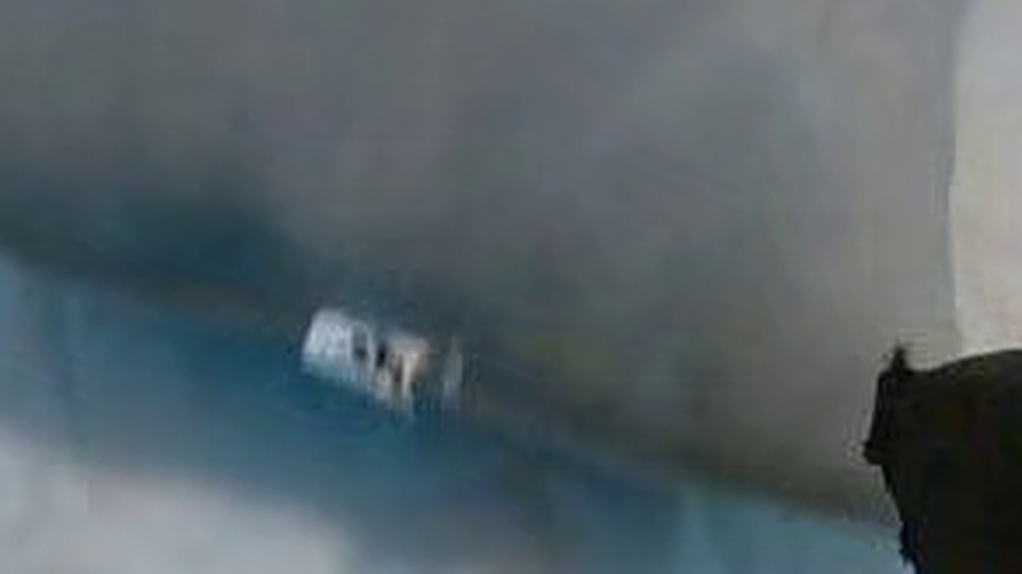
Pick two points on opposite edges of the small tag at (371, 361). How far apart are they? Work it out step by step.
True size ≈ 3.1 cm
Edges: (302, 338), (461, 391)
Apparent size = √((461 − 302)² + (391 − 338)²) = 168 px
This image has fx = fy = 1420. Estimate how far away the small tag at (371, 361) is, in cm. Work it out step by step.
Depth = focal length × true size / apparent size = 1420 × 3.1 / 168 = 26.2 cm
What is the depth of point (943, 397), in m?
0.096
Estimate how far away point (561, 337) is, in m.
0.241
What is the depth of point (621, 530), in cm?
31.0
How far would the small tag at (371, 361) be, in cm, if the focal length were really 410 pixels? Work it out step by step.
Depth = focal length × true size / apparent size = 410 × 3.1 / 168 = 7.6 cm
